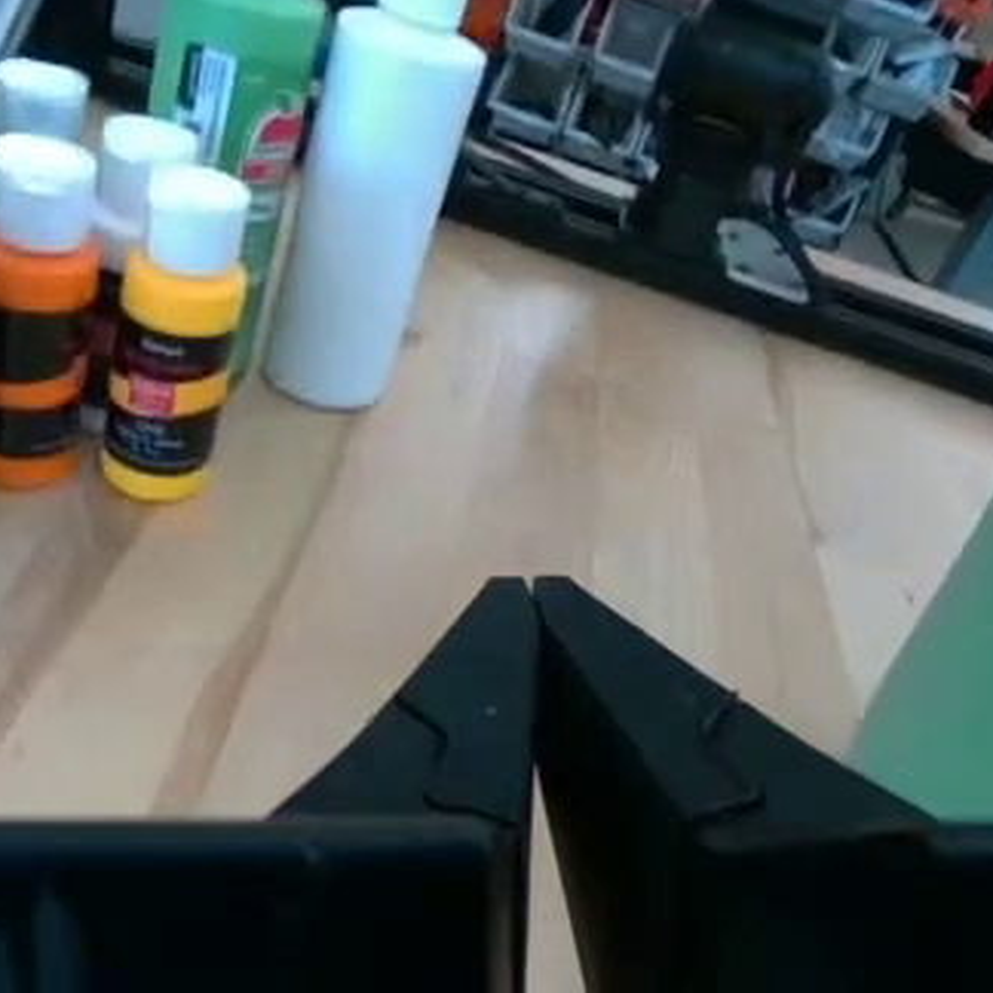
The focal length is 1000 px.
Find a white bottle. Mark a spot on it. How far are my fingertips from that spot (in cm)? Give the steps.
Where the fingertips would meet: at (524, 618), depth ≈ 10.9 cm
White bottle: at (406, 68), depth ≈ 30.8 cm
Forward = object depth − fingertip depth = 30.8 − 10.9 = 19.9 cm
Right of the fingertips ≈ -1.7 cm
Down from the fingertips ≈ -13.5 cm
Total distance = √(forward² + right² + down²) = √(19.9² + (-1.7)² + (-13.5)²) = 24.1 cm
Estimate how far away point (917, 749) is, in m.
0.249
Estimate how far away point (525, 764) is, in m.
0.066
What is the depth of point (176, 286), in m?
0.270
